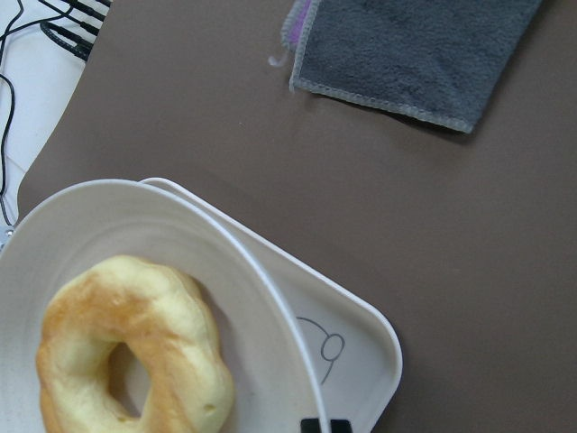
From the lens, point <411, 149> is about 9.6 in away.
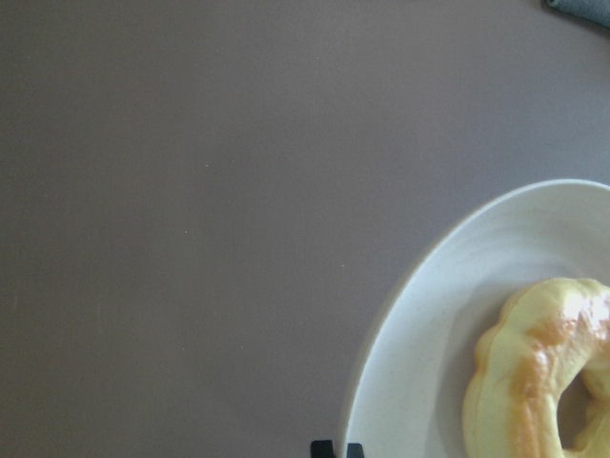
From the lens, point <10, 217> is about 9.3 in away.
